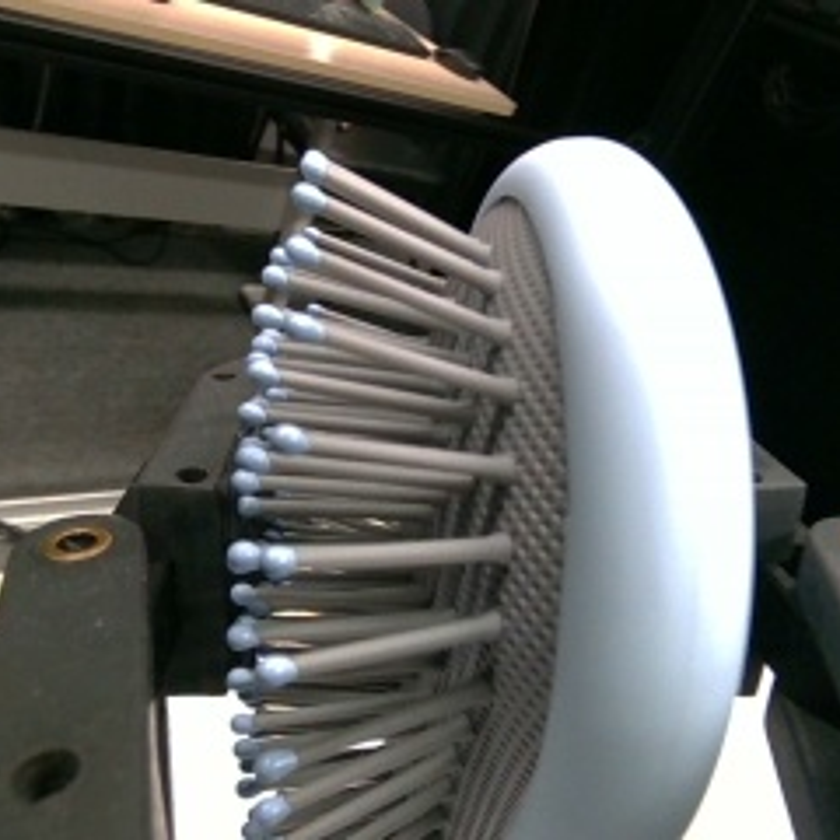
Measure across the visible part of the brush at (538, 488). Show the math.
Actual size ≈ 5.0 cm
Endpoints: (235, 492), (746, 486)
Size in pixels = √((746 − 235)² + (492 − 486)²) = 511 px
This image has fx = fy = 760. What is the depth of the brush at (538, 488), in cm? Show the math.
Depth = focal length × actual size ÷ size in pixels = 760 × 5.0 ÷ 511 = 7.4 cm
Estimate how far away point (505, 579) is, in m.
0.08
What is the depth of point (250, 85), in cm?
92.4
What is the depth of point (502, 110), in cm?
122.4
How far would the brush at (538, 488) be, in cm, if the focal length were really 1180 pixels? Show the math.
Depth = focal length × actual size ÷ size in pixels = 1180 × 5.0 ÷ 511 = 11.5 cm
